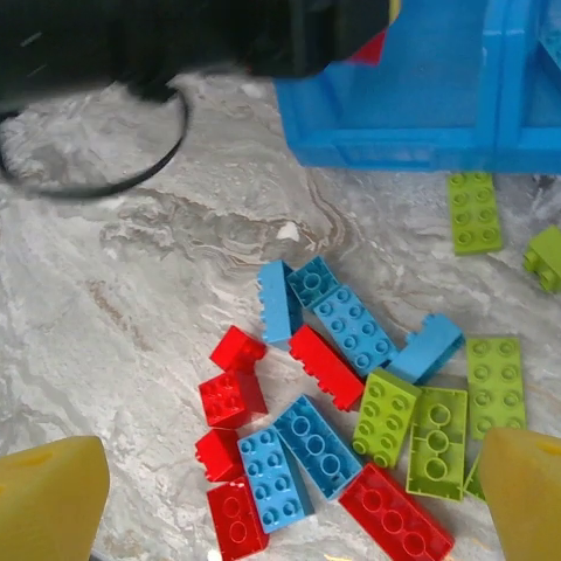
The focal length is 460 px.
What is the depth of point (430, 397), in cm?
29.0
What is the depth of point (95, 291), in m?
0.466
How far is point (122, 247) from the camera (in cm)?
47.3
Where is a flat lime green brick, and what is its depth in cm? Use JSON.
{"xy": [473, 213], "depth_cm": 32.7}
